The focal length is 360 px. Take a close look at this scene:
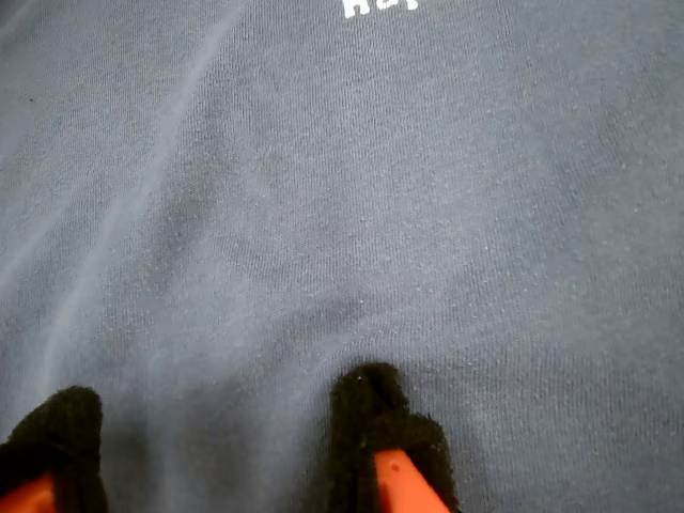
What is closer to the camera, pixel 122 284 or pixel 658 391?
pixel 658 391

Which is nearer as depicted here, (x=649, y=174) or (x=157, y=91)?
(x=649, y=174)

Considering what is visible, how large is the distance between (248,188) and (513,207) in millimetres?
74

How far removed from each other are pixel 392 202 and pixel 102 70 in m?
0.110

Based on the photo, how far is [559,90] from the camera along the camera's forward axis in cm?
9.2

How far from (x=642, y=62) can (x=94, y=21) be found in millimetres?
165

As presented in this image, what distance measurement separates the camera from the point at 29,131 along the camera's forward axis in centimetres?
12.6

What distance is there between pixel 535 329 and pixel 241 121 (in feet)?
0.324

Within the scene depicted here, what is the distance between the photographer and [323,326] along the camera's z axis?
0.329ft

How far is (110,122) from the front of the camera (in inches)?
4.86

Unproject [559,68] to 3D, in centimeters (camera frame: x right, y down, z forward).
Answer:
(6.3, -4.7, 9.1)

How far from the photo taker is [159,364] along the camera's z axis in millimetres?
105

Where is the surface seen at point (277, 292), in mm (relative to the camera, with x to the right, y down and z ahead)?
(-10, 11, 103)

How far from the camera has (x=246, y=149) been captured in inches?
4.36

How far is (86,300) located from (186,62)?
8.2 centimetres

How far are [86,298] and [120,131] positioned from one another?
0.056 meters

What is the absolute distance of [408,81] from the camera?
102mm

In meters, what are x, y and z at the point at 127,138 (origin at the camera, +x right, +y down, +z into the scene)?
(-0.062, -0.039, 0.122)

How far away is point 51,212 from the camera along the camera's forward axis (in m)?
0.120

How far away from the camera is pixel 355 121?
0.344ft
